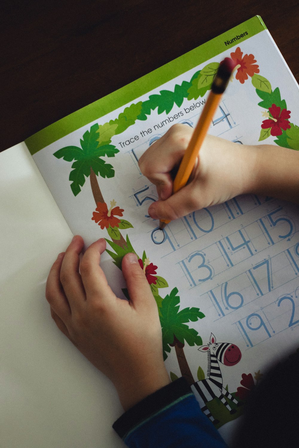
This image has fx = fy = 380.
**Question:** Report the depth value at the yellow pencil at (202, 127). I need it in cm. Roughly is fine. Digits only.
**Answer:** 27

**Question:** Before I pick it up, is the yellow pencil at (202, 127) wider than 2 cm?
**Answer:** nope

